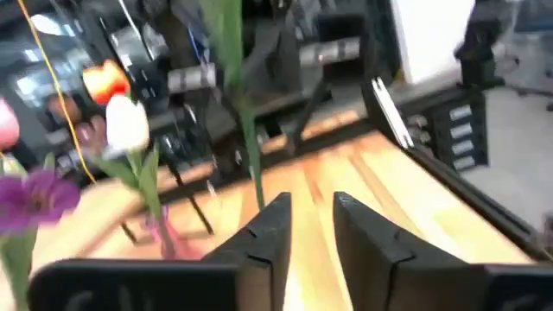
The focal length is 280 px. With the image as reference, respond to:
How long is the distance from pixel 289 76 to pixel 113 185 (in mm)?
401

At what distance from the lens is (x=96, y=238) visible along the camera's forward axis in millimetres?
319

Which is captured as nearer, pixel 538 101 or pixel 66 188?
pixel 66 188

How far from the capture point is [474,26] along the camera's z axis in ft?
1.922

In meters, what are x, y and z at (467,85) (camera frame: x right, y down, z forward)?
(0.424, -0.166, 0.625)

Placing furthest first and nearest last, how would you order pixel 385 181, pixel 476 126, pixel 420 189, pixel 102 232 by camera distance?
pixel 476 126 > pixel 385 181 > pixel 420 189 > pixel 102 232

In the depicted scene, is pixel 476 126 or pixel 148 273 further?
pixel 476 126

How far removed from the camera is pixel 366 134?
0.643 metres

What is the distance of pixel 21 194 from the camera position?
12.7cm

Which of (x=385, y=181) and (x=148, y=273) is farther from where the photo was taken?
(x=385, y=181)

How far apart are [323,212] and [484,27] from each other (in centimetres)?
51.5

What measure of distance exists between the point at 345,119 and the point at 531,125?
180.4 centimetres

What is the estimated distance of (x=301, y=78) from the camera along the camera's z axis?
0.753 ft

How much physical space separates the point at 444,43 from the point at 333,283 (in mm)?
3280

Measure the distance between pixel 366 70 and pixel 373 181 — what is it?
279 millimetres

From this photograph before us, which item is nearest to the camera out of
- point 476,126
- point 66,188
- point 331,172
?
point 66,188

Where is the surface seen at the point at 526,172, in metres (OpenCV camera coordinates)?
(1.303, 0.073, 1.456)

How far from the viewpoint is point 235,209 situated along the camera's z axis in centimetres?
55.9

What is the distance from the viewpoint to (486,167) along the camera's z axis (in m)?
0.663

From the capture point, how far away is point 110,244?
0.607m

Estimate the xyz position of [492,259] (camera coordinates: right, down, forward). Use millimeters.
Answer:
(224, 106, 289)

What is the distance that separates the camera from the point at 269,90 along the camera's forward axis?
0.616 feet

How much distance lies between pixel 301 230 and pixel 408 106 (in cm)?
40.4
